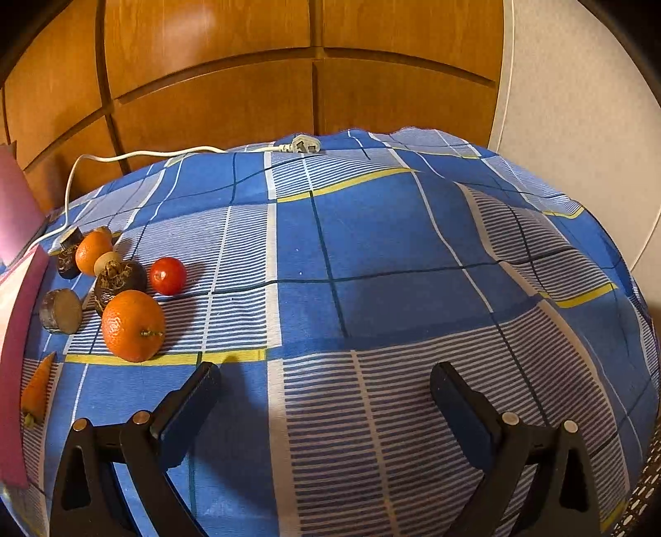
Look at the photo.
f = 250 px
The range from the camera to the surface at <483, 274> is 160 mm.
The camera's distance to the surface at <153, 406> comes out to 98 mm.
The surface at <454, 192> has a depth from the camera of 192 mm.
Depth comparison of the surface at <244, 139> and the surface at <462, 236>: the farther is the surface at <244, 139>.
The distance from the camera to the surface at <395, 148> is 329 mm.
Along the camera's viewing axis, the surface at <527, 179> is 293 mm out.
